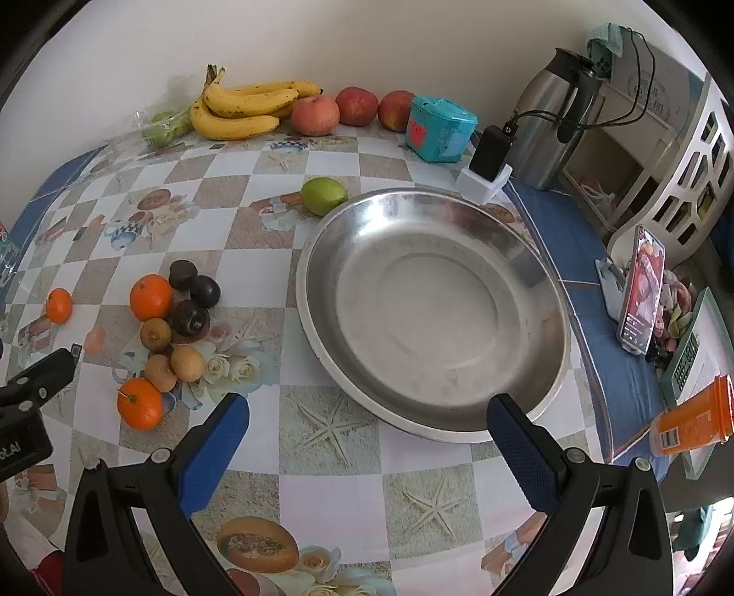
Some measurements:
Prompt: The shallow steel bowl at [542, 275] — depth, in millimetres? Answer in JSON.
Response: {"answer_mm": 232}

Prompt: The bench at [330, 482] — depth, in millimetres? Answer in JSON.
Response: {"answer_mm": 154}

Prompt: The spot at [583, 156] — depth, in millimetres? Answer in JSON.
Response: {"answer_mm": 438}

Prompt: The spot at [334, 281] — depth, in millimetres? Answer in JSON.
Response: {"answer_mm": 221}

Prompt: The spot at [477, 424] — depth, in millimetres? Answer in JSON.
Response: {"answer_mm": 165}

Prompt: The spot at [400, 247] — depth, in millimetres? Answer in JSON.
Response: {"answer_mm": 257}

